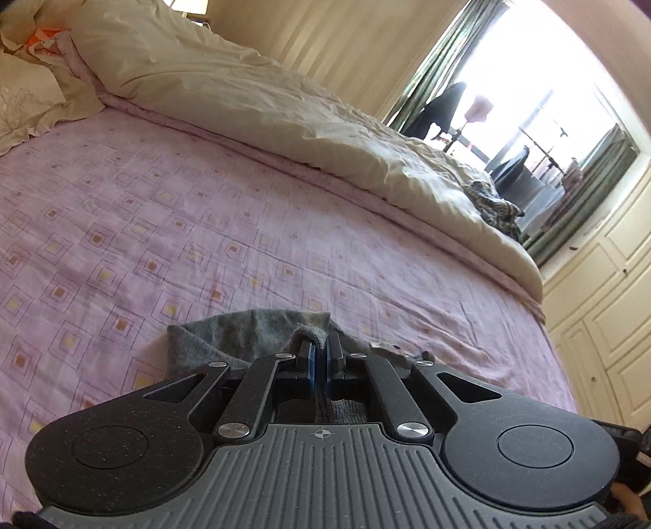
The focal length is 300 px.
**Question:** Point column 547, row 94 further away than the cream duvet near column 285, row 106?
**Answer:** Yes.

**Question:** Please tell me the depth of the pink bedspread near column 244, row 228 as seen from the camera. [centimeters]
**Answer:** 40.6 centimeters.

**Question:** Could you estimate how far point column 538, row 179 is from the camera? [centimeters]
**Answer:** 166.0 centimeters.

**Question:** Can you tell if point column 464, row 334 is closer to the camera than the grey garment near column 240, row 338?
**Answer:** No.

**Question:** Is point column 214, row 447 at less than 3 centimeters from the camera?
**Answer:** No.

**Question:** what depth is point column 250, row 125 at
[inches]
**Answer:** 20.4 inches.

